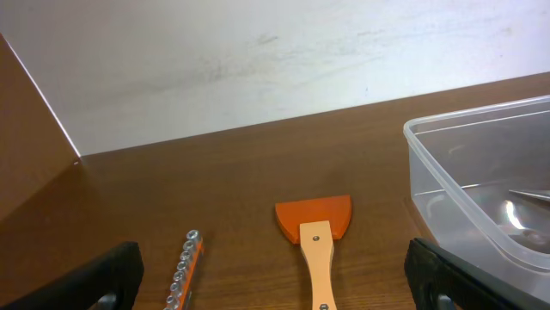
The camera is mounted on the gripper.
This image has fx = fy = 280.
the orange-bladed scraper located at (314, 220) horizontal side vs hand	right
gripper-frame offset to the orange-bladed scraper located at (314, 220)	45 millimetres right, 141 millimetres down and 192 millimetres forward
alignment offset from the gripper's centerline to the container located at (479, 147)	225 millimetres right and 54 millimetres down
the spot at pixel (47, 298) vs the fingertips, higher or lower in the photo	lower
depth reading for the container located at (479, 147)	304 millimetres
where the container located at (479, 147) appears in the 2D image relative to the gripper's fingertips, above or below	above
